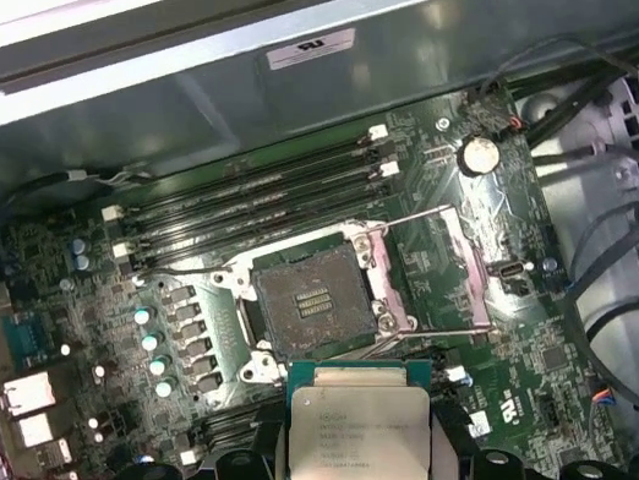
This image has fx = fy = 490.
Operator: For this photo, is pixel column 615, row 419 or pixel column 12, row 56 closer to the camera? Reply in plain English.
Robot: Between pixel column 615, row 419 and pixel column 12, row 56, the one that comes first in depth is pixel column 12, row 56.
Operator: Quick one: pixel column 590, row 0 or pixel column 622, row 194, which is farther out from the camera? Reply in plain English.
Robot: Depth comparison of pixel column 622, row 194 and pixel column 590, row 0: the farther is pixel column 622, row 194.
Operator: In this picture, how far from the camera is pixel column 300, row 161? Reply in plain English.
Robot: In this image, the depth of pixel column 300, row 161 is roughly 275 mm.
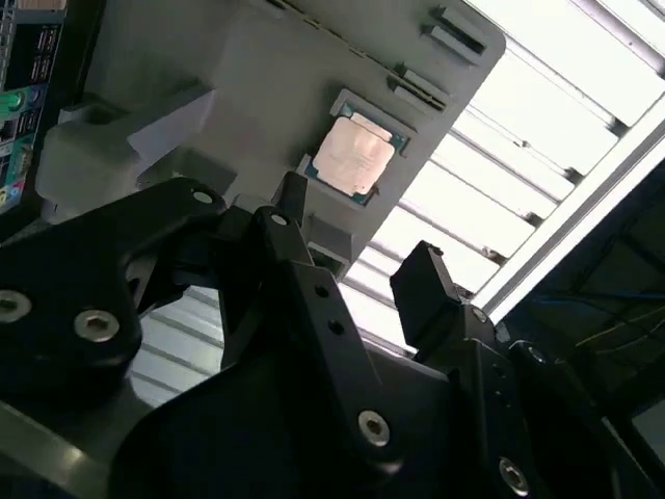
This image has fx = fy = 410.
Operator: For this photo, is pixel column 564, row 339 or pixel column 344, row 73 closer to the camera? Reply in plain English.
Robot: Between pixel column 564, row 339 and pixel column 344, row 73, the one that comes first in depth is pixel column 344, row 73.
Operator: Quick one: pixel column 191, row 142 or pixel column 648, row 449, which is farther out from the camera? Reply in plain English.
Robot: Depth comparison of pixel column 648, row 449 and pixel column 191, row 142: the farther is pixel column 648, row 449.
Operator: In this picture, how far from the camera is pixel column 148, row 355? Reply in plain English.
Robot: In this image, the depth of pixel column 148, row 355 is roughly 380 mm.
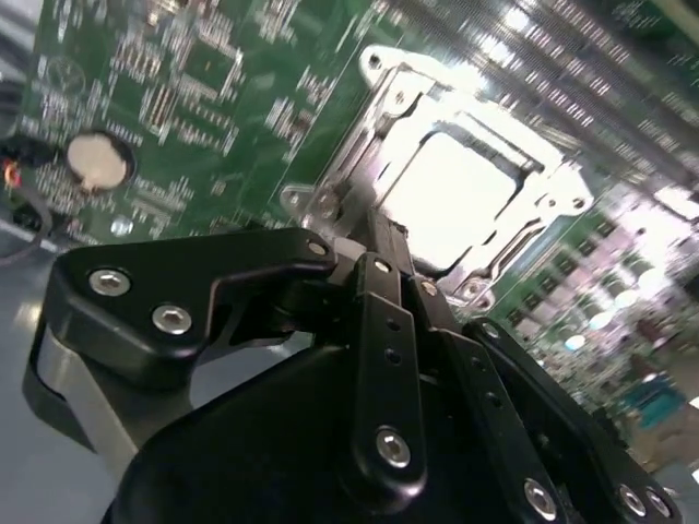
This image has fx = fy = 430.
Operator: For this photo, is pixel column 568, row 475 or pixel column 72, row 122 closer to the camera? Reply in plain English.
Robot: Between pixel column 568, row 475 and pixel column 72, row 122, the one that comes first in depth is pixel column 568, row 475.
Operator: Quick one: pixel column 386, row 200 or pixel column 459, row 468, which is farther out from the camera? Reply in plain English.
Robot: Depth comparison of pixel column 459, row 468 and pixel column 386, row 200: the farther is pixel column 386, row 200.
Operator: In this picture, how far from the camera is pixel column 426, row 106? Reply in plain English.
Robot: In this image, the depth of pixel column 426, row 106 is roughly 145 mm.
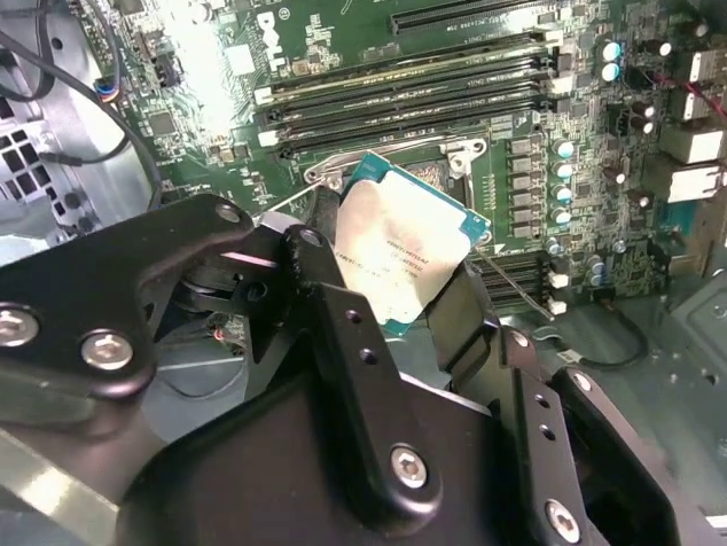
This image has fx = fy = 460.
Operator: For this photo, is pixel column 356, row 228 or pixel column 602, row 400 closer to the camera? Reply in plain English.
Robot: Between pixel column 356, row 228 and pixel column 602, row 400, the one that comes first in depth is pixel column 602, row 400.
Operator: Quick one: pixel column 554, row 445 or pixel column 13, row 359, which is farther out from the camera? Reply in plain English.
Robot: Depth comparison of pixel column 13, row 359 and pixel column 554, row 445: the farther is pixel column 554, row 445.
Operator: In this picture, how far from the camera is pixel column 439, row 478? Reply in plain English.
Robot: In this image, the depth of pixel column 439, row 478 is roughly 63 mm.
